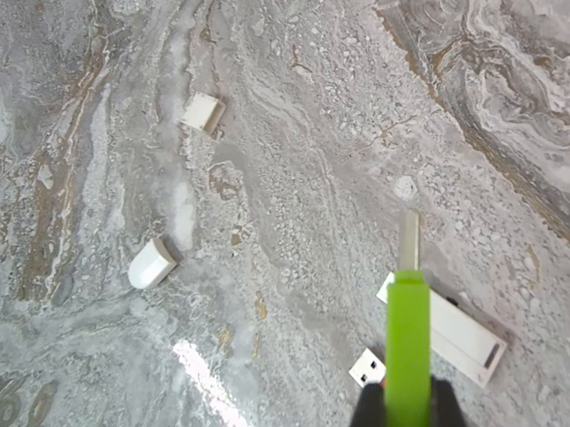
Prompt: I'd like the distance from the camera to the flat white drive at x=459, y=335. Give it in cm. A rough figure will do. Format: JSON
Response: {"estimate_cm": 17}

Prompt: I'd like the distance from the camera to point x=458, y=54. Give it in cm. A rough figure will do. Format: JSON
Response: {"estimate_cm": 20}

Prompt: I'd like the distance from the camera to point x=319, y=422. Give it in cm. A rough figure will do. Format: JSON
Response: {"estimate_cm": 20}

Prompt: I'd like the distance from the camera to point x=111, y=51. Give it in cm. A rough figure will do. Format: JSON
Response: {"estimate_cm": 30}

Prompt: I'd like the distance from the camera to point x=362, y=301. Give it in cm. A rough figure will do. Format: JSON
Response: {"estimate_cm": 20}

